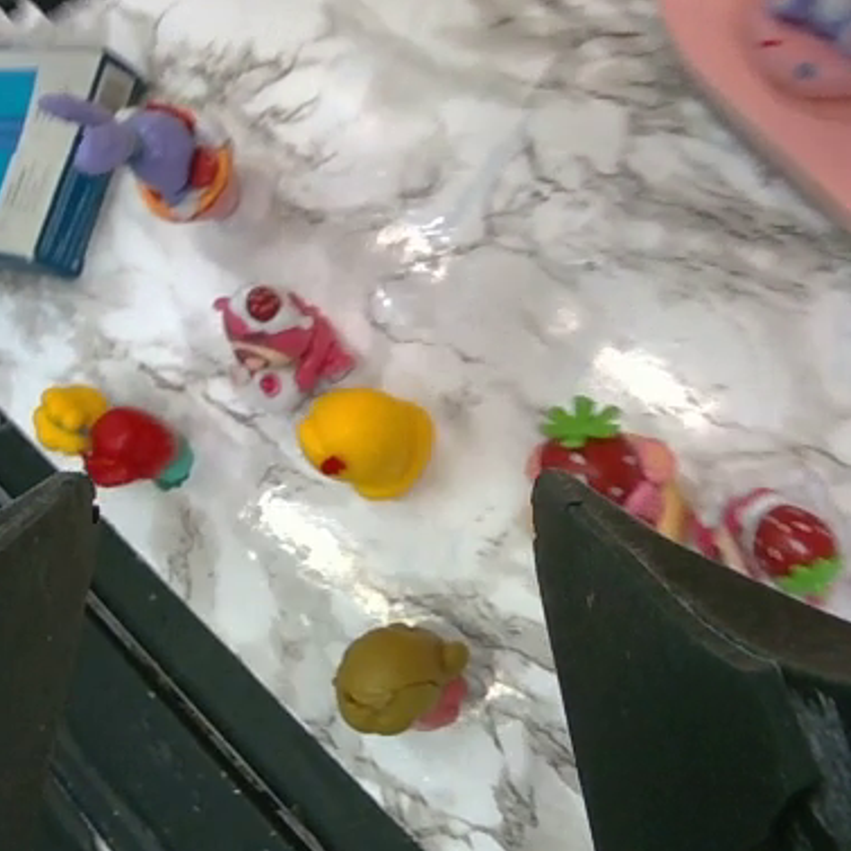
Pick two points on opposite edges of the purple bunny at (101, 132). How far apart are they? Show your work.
Actual span ~ 6.1 cm
Opposite edges: (40, 109), (190, 167)
Apparent span = sqrt((190 - 40)**2 + (167 - 109)**2) = 161 px
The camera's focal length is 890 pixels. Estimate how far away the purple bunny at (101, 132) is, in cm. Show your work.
Depth = focal length * actual span / apparent span = 890 * 6.1 / 161 = 33.7 cm
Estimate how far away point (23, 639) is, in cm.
11.4
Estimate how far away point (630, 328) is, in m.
0.332
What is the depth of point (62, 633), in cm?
13.0
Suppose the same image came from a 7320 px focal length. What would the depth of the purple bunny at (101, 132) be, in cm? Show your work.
Depth = focal length * actual span / apparent span = 7320 * 6.1 / 161 = 277.3 cm
